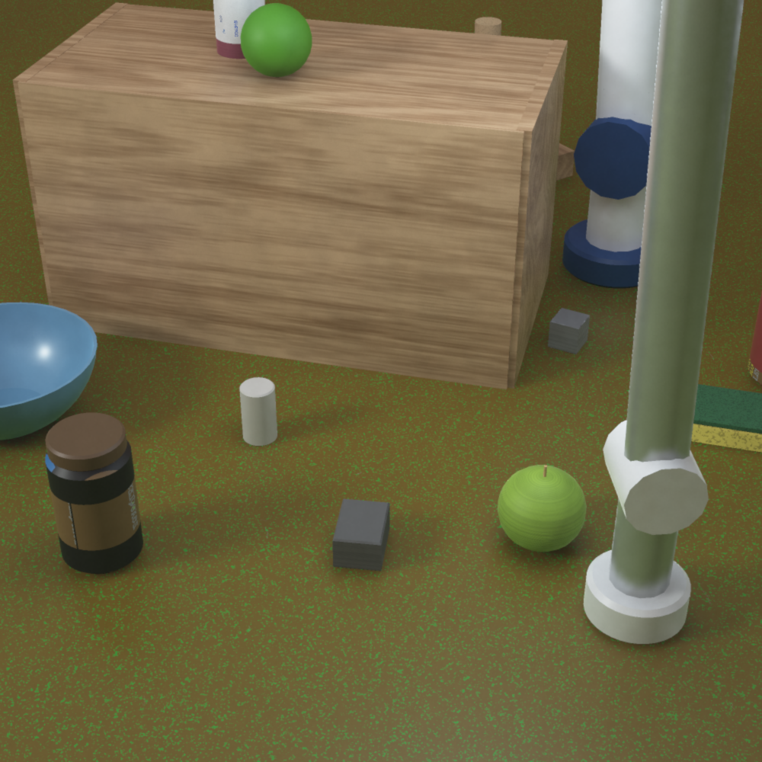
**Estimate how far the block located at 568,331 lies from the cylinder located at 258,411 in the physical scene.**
The 3D distance between the cylinder located at 258,411 and the block located at 568,331 comes to 0.34 metres.

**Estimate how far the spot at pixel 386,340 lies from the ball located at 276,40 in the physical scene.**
The 3D distance between the ball located at 276,40 and the spot at pixel 386,340 comes to 0.30 metres.

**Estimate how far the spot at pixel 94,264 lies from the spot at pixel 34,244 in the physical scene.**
The 3D distance between the spot at pixel 34,244 and the spot at pixel 94,264 comes to 0.24 metres.

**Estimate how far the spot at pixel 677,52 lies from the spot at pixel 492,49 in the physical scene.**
The 3D distance between the spot at pixel 492,49 and the spot at pixel 677,52 comes to 0.57 metres.

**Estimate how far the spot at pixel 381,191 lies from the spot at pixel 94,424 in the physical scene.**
The 3D distance between the spot at pixel 94,424 and the spot at pixel 381,191 comes to 0.35 metres.

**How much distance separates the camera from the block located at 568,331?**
Seen from the camera, the block located at 568,331 lies at a depth of 1.32 metres.

